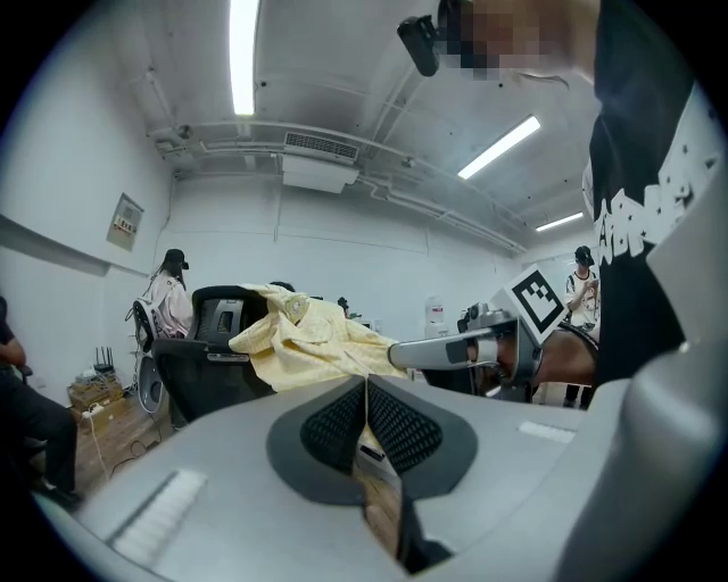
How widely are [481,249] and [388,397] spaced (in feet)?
16.069

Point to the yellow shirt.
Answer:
(314, 340)

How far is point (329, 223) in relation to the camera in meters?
2.496

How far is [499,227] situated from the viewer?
3.729 metres

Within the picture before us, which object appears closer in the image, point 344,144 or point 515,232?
point 344,144

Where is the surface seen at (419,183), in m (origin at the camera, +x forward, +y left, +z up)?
(2.768, -0.992, 1.944)

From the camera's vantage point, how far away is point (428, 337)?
2.778 m

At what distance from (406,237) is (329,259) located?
147.0 cm

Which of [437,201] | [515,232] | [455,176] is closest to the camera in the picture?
[455,176]

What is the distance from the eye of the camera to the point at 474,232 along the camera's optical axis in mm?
3341

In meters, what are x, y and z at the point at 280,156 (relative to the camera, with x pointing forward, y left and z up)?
(1.871, 1.161, 1.843)

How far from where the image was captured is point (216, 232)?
189.8 centimetres

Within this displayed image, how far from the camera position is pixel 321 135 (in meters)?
1.692

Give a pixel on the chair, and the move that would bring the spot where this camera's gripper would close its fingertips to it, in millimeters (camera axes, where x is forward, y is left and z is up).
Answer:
[209, 348], offset (153, 316, -64)

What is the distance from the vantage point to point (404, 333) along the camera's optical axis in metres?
2.725

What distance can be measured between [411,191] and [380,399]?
3310 mm

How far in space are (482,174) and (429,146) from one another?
1434 mm

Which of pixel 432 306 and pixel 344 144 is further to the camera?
pixel 432 306

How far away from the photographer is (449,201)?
3.069 m
